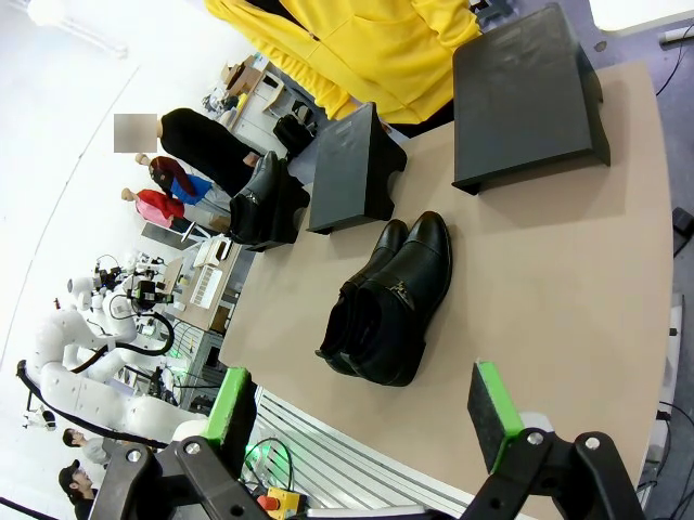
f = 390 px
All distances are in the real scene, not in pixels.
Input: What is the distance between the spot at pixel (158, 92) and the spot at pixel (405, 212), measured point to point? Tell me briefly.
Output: Around 429.3 centimeters.
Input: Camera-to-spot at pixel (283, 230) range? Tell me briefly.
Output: Roughly 106.7 centimeters from the viewpoint.
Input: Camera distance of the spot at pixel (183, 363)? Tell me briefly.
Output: 207.7 centimeters.
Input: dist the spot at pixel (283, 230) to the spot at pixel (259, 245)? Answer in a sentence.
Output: I get 12.5 centimeters.
